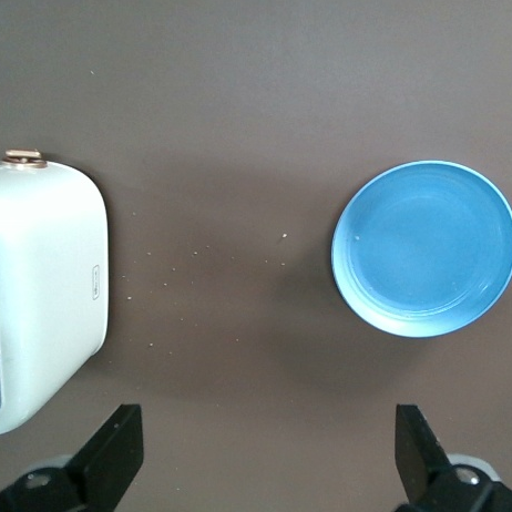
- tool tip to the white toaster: 269 millimeters
